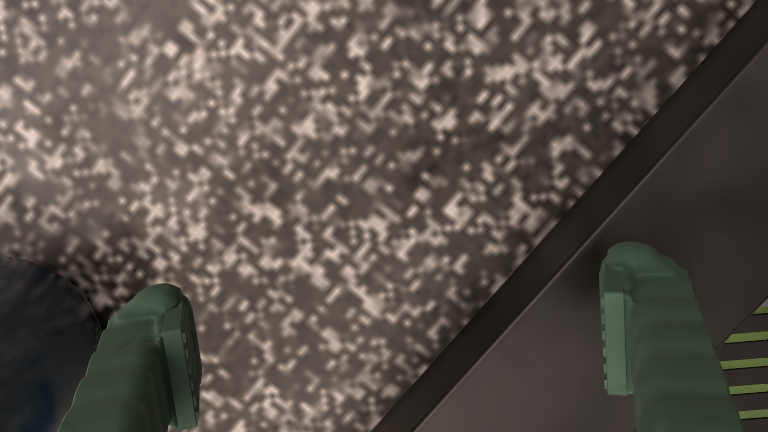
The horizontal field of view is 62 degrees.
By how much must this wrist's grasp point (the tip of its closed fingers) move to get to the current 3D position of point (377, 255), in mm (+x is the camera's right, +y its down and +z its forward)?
(-7, -18, 58)

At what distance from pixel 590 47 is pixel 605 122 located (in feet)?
0.106

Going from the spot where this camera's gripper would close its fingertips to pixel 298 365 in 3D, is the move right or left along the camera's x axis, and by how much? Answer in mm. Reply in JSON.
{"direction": "left", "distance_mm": 44}

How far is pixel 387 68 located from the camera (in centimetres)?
27.4

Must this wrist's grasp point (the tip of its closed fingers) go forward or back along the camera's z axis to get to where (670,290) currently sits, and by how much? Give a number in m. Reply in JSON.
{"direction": "back", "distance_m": 0.044}

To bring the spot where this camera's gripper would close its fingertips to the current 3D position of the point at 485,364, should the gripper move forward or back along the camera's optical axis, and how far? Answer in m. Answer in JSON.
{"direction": "forward", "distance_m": 0.024}

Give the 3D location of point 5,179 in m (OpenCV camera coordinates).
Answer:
(-0.169, -0.016, 0.287)

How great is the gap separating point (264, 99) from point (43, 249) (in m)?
0.124

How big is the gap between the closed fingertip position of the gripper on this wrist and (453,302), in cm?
6.7

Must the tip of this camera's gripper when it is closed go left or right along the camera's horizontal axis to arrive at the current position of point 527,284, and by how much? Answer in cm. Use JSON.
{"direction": "right", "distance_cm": 5.5}

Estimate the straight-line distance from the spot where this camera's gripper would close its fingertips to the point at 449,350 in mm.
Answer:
69

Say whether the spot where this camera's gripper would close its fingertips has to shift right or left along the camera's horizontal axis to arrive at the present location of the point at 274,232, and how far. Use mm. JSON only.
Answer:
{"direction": "left", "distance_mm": 54}

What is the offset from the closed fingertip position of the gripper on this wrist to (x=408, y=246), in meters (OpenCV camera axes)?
(0.007, -0.022, 0.057)

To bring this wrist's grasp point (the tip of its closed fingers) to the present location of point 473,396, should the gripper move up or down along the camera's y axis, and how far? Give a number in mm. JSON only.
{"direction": "down", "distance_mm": 36}

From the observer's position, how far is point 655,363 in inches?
5.58

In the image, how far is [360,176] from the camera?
0.283 m

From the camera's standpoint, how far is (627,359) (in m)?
0.187

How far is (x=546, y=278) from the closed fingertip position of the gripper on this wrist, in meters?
0.064

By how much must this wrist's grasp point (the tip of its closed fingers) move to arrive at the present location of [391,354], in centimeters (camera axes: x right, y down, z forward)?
(-0.1, 2.8, 6.7)

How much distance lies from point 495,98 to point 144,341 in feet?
0.556
